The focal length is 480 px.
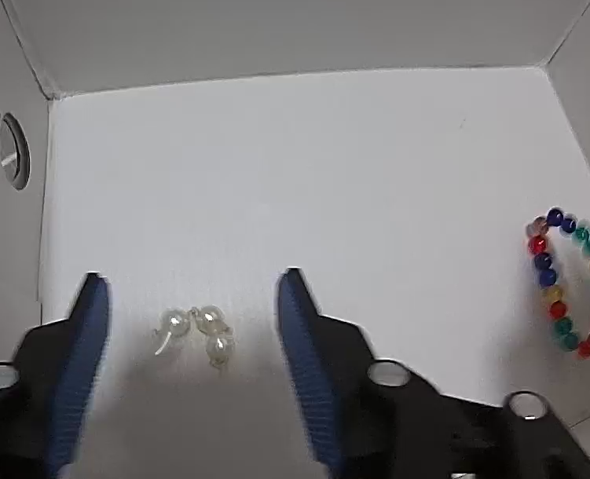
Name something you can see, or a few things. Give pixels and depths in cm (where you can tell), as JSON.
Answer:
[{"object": "multicoloured bead bracelet", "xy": [571, 284]}, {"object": "white cardboard box", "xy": [273, 1], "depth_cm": 20.0}]

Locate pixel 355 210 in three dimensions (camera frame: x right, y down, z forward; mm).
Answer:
(29, -13, 231)

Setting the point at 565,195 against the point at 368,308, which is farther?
the point at 565,195

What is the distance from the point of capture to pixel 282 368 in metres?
0.201

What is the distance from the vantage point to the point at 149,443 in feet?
0.595

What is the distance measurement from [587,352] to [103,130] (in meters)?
0.284

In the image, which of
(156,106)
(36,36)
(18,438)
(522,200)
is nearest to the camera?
(18,438)

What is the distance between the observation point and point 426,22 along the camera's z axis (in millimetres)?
232

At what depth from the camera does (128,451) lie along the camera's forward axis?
178 mm

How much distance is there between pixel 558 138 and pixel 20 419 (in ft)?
1.032

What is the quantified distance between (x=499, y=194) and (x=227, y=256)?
0.152m

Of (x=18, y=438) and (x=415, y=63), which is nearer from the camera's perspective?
(x=18, y=438)

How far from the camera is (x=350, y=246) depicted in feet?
0.737

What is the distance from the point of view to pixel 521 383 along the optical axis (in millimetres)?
218

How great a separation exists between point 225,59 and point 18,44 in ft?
0.338

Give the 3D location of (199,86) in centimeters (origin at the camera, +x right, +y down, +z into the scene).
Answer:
(-4.9, -8.0, 24.0)

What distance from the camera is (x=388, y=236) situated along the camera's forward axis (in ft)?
0.755

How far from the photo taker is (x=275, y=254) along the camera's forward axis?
21.8 cm
